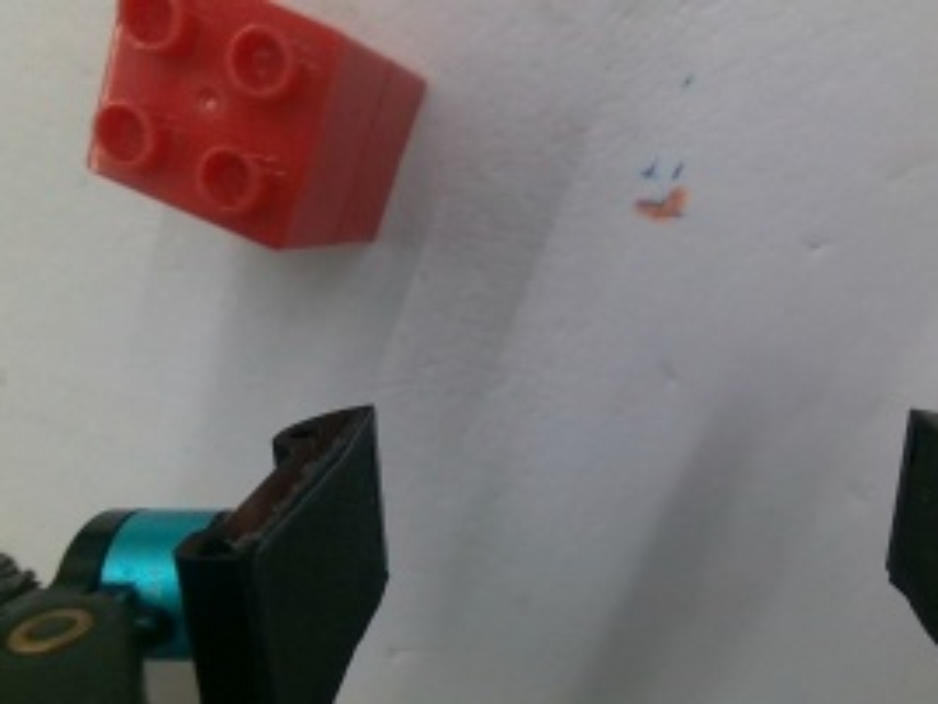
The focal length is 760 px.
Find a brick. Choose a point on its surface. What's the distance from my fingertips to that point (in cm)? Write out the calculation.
Where the fingertips would meet: pixel (628, 471), depth ≈ 11.4 cm
Brick: pixel (257, 117), depth ≈ 10.4 cm
Forward = object depth − fingertip depth = 10.4 − 11.4 = -1.0 cm
Right of the fingertips ≈ -5.2 cm
Down from the fingertips ≈ -4.9 cm
Total distance = √(forward² + right² + down²) = √((-1.0)² + (-5.2)² + (-4.9)²) = 7.2 cm
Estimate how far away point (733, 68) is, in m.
0.130
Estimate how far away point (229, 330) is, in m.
0.153
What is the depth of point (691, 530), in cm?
15.1
